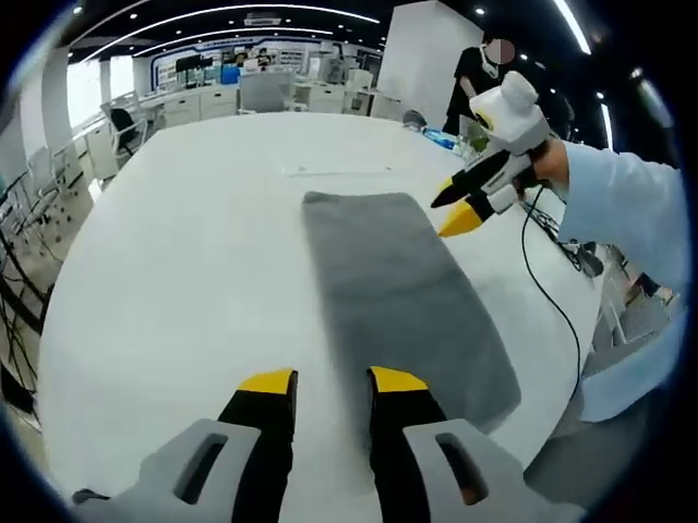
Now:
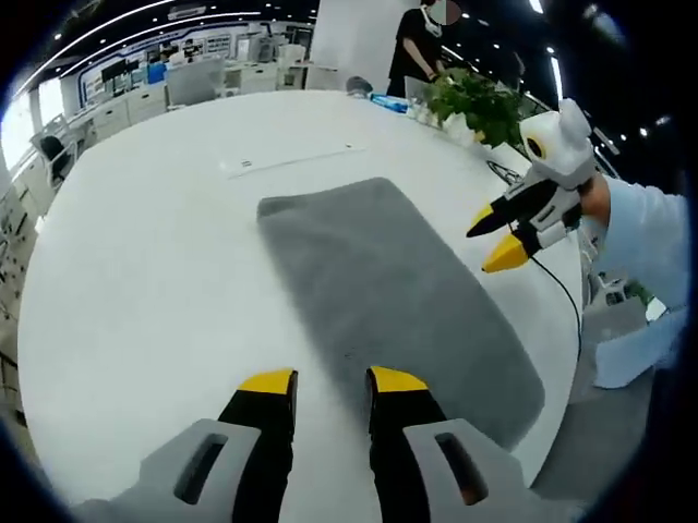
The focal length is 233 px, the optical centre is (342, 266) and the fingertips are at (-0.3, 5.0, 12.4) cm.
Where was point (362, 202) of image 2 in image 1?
[385, 207]
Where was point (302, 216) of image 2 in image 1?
[336, 210]
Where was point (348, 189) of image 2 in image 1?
[376, 197]
